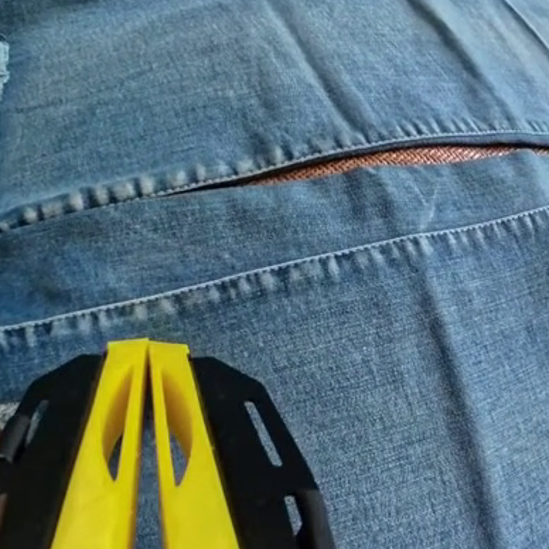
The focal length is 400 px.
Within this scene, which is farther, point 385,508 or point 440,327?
point 440,327

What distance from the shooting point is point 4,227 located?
9.03 inches

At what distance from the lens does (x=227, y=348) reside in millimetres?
226

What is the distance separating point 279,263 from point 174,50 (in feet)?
0.695

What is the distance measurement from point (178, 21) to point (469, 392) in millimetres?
373

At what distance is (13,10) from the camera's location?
0.281 meters

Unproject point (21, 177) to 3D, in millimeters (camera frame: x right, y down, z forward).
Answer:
(-179, -79, 251)

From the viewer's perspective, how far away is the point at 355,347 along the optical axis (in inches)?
9.32

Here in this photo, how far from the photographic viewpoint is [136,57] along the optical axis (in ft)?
1.000

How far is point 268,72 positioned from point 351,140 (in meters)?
0.088

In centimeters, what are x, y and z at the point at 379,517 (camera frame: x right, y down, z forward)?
(6.8, 13.2, 20.1)

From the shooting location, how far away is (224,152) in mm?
277

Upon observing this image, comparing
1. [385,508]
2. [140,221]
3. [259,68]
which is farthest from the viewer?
[259,68]

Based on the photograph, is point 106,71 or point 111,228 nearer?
point 111,228

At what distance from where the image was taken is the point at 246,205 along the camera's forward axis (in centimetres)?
26.2

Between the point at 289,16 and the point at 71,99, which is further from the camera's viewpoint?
the point at 289,16

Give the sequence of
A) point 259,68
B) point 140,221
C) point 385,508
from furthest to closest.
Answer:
1. point 259,68
2. point 140,221
3. point 385,508

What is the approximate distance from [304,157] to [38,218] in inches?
7.37

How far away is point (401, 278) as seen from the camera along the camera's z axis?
0.257 m

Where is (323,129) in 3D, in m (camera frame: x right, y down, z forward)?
(0.039, -0.106, 0.294)

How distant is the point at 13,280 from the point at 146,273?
3.66 inches

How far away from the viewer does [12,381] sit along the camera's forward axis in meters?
0.202

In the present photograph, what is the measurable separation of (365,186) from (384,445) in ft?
0.549
